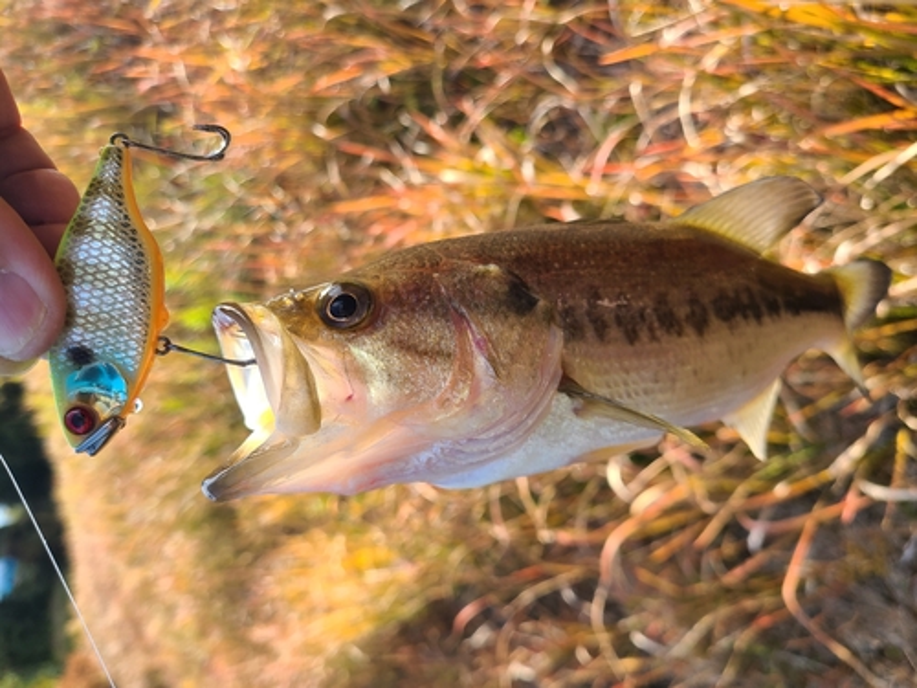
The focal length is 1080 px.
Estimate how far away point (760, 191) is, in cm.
26.9
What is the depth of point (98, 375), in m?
0.223
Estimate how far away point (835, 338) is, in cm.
28.2
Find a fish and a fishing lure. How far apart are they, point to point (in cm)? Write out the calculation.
Fish: pixel (532, 347), depth: about 22.9 cm
Fishing lure: pixel (110, 301), depth: about 22.5 cm
Offset across the image: about 8.8 cm
Depth offset = 22.9 - 22.5 = 0.4 cm
Straight-line distance = sqrt(offset across the image^2 + depth offset^2) = sqrt(8.8^2 + 0.4^2) = 8.8 cm
